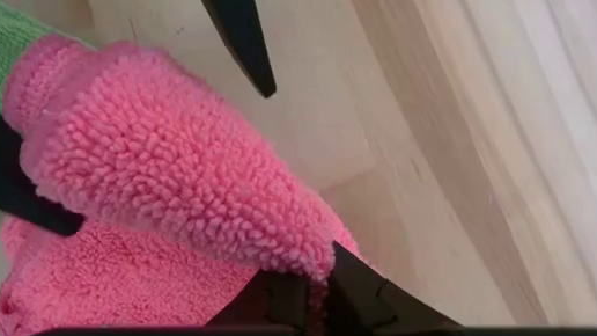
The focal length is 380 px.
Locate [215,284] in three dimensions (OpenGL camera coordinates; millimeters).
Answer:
(-26, -37, -116)

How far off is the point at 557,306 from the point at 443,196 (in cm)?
7.4

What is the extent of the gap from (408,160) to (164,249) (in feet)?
0.369

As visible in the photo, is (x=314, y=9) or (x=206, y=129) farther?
(x=314, y=9)

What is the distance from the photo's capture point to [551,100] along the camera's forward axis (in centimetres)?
18.5

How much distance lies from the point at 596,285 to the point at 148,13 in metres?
0.239

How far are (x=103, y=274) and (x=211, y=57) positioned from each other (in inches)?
3.93

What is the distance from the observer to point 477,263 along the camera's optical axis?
17.3cm

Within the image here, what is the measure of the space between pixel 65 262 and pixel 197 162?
0.239 feet

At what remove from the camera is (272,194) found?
80 millimetres

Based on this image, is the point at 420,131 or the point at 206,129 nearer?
the point at 206,129

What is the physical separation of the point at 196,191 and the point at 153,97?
2.4cm

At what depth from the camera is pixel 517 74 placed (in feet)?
0.603

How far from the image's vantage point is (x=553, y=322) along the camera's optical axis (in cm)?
17.6

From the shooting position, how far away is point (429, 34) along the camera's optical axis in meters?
0.180

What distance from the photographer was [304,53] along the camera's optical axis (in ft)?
0.563

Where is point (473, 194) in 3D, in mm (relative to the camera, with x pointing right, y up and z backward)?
(80, -12, -176)

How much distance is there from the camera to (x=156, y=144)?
0.249 feet

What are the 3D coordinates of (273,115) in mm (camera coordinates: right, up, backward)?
(-11, 23, -167)

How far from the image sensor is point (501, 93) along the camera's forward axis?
0.182 m
